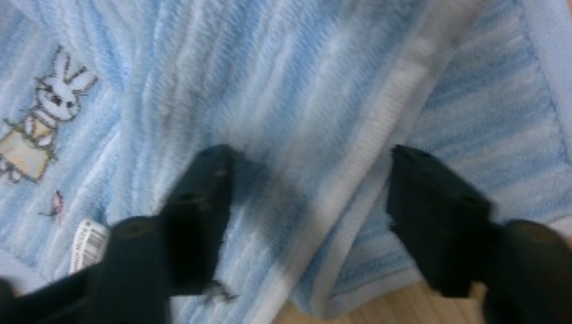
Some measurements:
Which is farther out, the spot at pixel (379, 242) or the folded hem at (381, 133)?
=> The spot at pixel (379, 242), I'd say.
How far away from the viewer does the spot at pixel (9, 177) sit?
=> 13.9 centimeters.
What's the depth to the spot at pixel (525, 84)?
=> Approximately 11.6 centimeters.
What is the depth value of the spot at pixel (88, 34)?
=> 10.1 centimeters, roughly.
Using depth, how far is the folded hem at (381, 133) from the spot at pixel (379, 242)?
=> I'd say 5.3 centimeters.
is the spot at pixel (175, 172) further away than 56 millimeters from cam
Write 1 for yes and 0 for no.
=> 1
